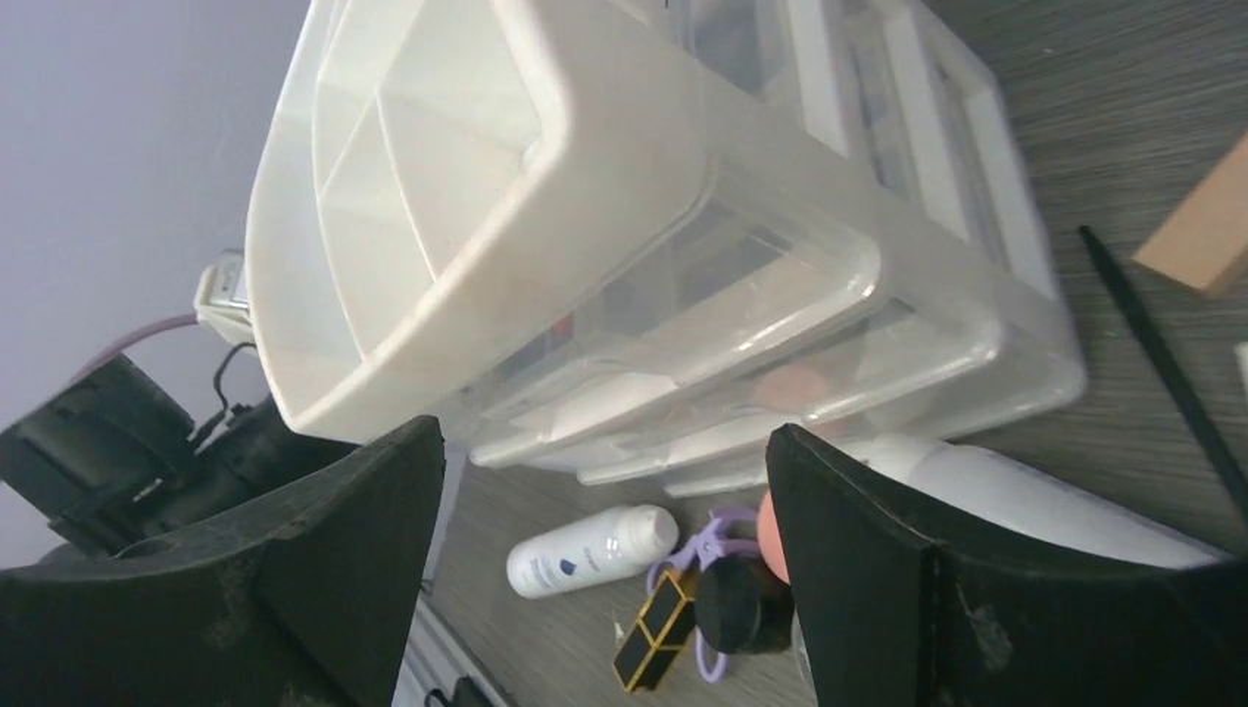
[request] Assuming the axes x right, y down, z forward, what is the location of the white bottle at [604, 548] in centimeters relative to the camera?
[reply] (-0.7, 11.3, 38.6)
